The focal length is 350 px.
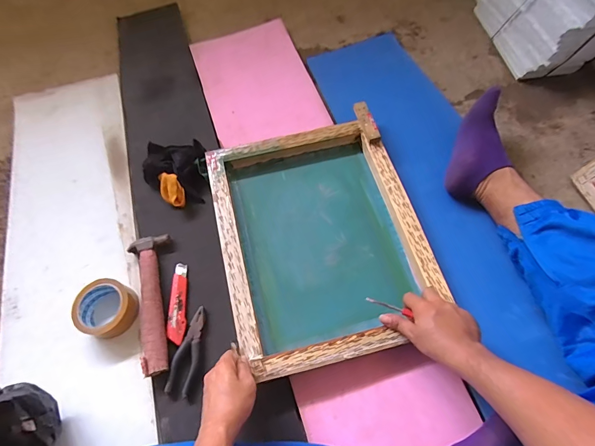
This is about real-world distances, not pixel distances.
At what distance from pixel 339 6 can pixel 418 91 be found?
16.43 inches

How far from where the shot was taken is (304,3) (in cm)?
97.7

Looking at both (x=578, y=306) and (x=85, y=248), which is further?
(x=85, y=248)

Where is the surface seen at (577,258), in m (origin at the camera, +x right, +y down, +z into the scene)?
(0.420, 0.054, 0.526)

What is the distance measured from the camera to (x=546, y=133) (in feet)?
2.547

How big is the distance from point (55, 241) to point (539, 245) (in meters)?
0.900

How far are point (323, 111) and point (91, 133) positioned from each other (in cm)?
55.2

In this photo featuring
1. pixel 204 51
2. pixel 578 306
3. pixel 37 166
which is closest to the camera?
pixel 578 306

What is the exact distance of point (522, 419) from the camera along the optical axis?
0.382 m

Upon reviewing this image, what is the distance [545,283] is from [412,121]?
38.8 centimetres

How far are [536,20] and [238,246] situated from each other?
831mm

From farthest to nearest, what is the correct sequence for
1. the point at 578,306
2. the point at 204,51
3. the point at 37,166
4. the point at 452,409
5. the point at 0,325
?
the point at 204,51 → the point at 37,166 → the point at 0,325 → the point at 452,409 → the point at 578,306

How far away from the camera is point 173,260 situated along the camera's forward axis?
69.1 centimetres

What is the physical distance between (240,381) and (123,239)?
40.3 cm

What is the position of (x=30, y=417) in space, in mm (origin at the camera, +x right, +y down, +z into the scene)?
(-386, 281, 508)

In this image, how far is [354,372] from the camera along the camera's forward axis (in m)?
0.590

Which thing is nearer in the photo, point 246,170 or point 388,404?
point 388,404

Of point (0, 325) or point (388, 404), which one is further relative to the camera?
point (0, 325)

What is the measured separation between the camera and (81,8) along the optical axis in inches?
39.75

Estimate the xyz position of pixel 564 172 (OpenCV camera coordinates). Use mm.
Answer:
(574, -109, 754)

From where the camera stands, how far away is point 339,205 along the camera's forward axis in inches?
28.54

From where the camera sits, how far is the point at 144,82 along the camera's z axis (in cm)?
88.3

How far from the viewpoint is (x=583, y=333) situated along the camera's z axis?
19.92 inches
